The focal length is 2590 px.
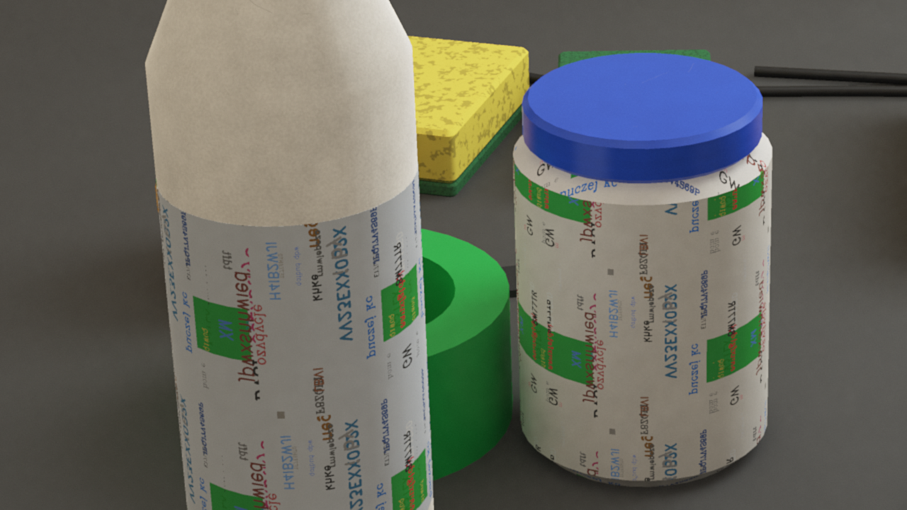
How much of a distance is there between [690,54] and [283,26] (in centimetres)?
48.2

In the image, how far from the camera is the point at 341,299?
2.405ft

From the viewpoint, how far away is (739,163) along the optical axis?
0.838 metres

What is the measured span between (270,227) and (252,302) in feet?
0.081

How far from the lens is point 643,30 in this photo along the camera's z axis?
4.128ft

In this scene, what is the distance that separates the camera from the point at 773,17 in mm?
1268

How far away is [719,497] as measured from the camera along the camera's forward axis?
0.868 m

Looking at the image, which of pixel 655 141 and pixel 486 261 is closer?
pixel 655 141

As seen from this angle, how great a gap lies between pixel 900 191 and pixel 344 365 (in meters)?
0.407

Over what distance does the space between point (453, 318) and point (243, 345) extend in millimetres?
161

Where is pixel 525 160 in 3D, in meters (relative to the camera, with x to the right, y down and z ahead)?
(0.024, -0.031, 0.852)

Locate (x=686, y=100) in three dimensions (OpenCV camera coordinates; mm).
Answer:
(76, -50, 847)

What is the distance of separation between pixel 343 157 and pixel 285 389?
73 millimetres

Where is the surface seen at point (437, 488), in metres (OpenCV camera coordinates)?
(-0.005, 0.079, 0.880)

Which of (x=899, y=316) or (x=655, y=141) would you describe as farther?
(x=899, y=316)

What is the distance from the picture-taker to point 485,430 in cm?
89.6

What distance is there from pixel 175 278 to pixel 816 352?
0.988 feet

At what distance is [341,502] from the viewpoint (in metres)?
0.761

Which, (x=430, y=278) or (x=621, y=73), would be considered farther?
(x=430, y=278)

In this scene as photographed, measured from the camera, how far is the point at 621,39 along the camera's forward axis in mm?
1249

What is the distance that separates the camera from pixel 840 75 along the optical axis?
3.898 feet
